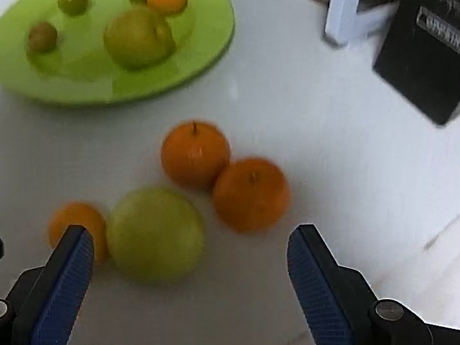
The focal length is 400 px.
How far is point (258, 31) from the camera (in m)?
0.349
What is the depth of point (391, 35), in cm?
28.0
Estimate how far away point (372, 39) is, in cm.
34.1
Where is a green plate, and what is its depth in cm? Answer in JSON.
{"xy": [79, 72], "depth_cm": 30.4}
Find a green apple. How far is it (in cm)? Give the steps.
Position in the image: (154, 229)
Edge pixels: (107, 235), (204, 235)
Apparent span = 204 - 107 = 97 px
True span ≈ 4.6 cm
Depth = focal length * true span / apparent span = 400 * 4.6 / 97 = 19.0 cm
